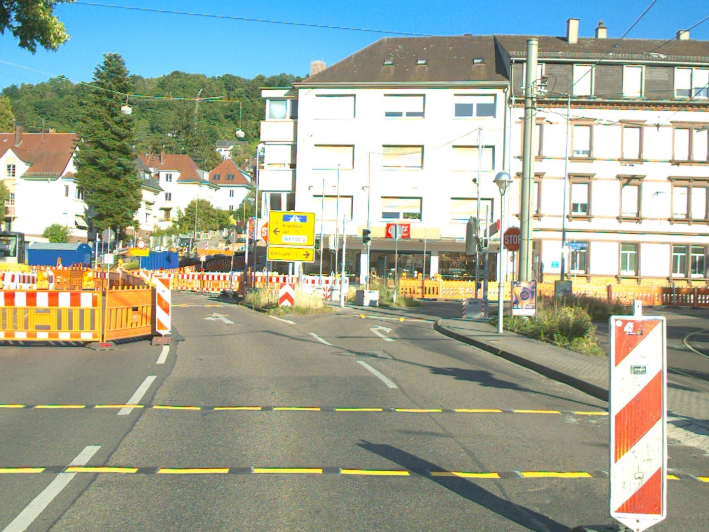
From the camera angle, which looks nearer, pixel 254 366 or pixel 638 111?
pixel 254 366

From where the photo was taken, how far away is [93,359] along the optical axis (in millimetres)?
13122

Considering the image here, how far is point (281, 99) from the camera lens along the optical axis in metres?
50.9

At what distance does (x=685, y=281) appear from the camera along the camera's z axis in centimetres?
4846

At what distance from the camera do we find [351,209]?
49534 mm

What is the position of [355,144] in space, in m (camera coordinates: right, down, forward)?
(0.08, -7.11, 49.34)

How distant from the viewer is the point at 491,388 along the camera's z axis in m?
10.8

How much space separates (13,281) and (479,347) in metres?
14.9

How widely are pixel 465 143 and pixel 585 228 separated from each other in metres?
8.59

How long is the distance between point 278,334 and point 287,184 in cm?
3220

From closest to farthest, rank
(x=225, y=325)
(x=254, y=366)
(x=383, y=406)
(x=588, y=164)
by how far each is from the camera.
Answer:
(x=383, y=406), (x=254, y=366), (x=225, y=325), (x=588, y=164)

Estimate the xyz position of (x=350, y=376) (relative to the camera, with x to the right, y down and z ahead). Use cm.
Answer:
(-6, 149, 1143)

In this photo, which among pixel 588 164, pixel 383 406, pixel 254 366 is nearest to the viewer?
pixel 383 406

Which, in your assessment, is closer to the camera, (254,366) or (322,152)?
(254,366)

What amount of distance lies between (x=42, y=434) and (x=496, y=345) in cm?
1061

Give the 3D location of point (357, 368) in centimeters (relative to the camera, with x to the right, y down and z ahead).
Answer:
(5, 151, 1243)

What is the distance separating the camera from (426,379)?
1138 centimetres

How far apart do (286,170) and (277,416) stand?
4280 cm

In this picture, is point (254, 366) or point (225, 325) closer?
point (254, 366)

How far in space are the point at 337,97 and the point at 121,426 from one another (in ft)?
143

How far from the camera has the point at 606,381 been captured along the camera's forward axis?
439 inches

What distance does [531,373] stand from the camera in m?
12.6

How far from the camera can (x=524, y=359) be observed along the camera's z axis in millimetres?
14176
